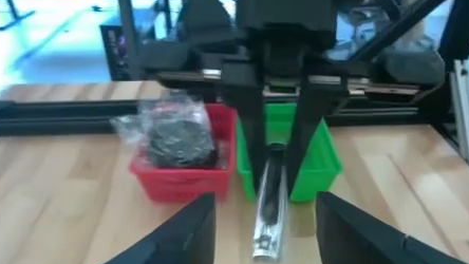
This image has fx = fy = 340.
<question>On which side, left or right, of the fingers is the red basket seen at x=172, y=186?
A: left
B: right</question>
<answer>A</answer>
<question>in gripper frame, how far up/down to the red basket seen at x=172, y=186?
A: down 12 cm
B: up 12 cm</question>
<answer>A</answer>
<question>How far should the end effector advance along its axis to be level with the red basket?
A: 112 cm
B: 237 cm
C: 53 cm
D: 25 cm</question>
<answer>D</answer>
